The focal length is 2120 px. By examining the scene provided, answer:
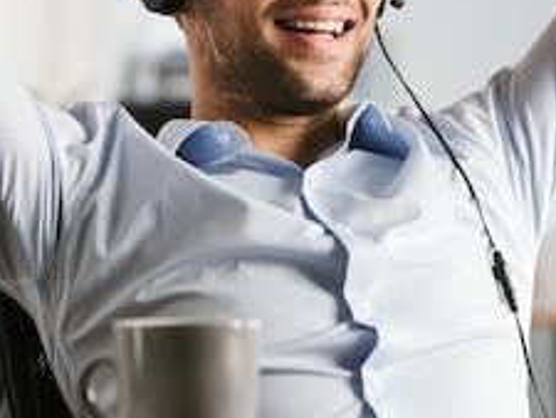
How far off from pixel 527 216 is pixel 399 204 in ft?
0.72

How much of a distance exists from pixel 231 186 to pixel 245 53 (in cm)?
18

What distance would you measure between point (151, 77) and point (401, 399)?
7562mm

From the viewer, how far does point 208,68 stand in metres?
2.06

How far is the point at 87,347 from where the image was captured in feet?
5.91

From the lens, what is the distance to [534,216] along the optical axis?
80.1 inches

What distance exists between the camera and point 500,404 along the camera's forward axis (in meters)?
1.80

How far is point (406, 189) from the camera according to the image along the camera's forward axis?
6.15 ft

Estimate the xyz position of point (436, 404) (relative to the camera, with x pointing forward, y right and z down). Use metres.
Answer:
(1.76, 0.13, 0.16)

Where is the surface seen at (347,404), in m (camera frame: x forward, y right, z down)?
(1.72, 0.06, 0.16)

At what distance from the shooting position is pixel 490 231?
193cm

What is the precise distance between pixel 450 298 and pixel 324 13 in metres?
0.32

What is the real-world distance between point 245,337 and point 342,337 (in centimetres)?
52

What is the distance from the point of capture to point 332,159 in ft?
6.30

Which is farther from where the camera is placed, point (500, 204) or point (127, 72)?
point (127, 72)

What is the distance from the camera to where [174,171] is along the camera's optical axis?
1844mm

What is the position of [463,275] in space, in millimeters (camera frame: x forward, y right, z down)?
(1839, 161, 58)

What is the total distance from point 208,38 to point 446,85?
8.81 meters

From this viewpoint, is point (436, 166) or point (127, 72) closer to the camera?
point (436, 166)

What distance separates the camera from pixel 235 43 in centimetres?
201
